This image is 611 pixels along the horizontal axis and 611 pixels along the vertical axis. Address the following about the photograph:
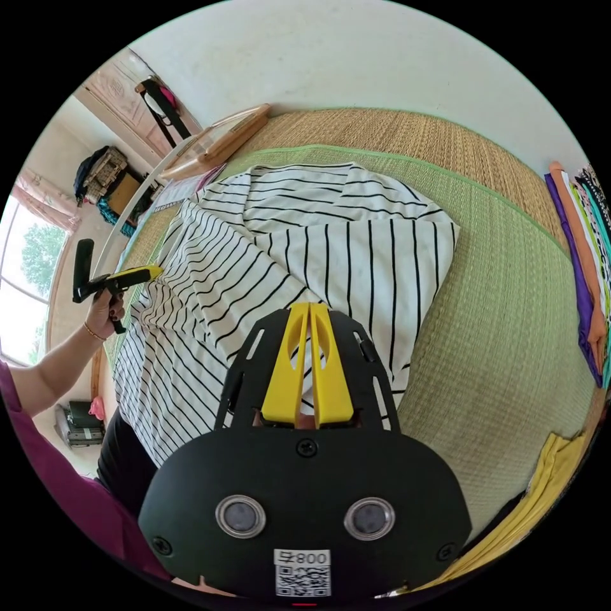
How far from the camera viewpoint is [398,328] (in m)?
0.17

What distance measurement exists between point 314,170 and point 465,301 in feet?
1.01

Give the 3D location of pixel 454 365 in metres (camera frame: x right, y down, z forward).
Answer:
(0.153, 0.057, 0.143)

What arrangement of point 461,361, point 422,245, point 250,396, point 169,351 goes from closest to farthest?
point 250,396, point 461,361, point 422,245, point 169,351

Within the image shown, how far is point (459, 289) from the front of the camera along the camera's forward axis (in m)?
0.16

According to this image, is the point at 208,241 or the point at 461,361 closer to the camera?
the point at 461,361

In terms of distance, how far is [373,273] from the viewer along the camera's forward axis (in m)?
0.18

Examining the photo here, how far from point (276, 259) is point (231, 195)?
0.24m

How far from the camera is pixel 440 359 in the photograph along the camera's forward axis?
0.492ft

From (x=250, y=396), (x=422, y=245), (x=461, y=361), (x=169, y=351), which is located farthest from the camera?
(x=169, y=351)

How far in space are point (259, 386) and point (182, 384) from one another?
0.878 ft

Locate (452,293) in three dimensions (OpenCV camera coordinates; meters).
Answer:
(0.161, -0.019, 0.160)

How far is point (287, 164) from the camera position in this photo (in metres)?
0.30

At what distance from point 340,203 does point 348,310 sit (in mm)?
156

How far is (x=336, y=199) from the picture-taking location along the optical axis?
233 millimetres

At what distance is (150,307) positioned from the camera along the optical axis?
29.8 centimetres

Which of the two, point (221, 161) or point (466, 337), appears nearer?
point (466, 337)

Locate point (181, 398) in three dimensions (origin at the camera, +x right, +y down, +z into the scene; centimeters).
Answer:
(-21.0, 14.7, 23.0)

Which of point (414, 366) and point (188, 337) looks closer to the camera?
point (414, 366)

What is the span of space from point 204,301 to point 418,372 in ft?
0.94

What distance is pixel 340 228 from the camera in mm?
205

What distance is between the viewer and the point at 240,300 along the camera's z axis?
222 millimetres

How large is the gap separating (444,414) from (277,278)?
9.67 inches
